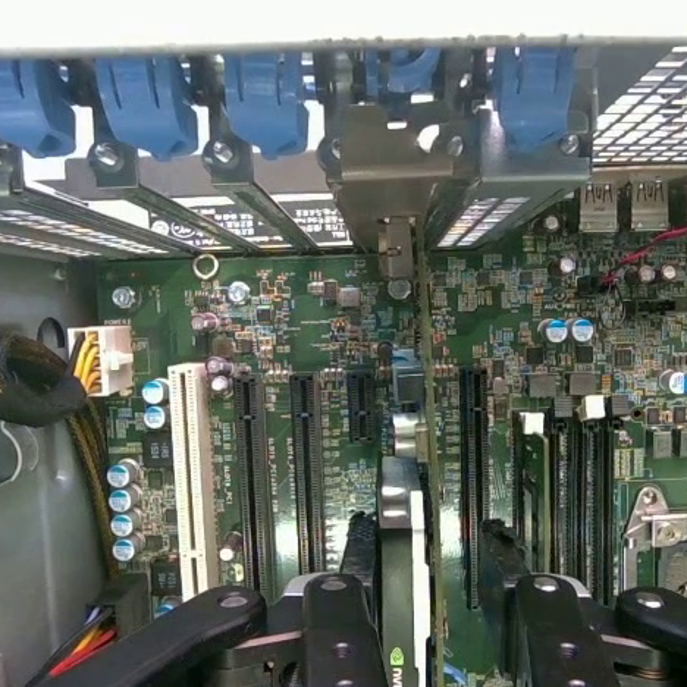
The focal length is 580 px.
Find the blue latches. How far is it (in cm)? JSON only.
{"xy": [146, 96], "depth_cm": 8.6}
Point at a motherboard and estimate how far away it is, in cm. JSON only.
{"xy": [549, 382], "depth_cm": 21.2}
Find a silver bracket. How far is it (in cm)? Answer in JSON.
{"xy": [395, 163], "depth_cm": 10.1}
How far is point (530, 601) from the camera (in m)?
0.100
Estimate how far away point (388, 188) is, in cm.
10.8
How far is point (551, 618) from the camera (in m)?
0.094
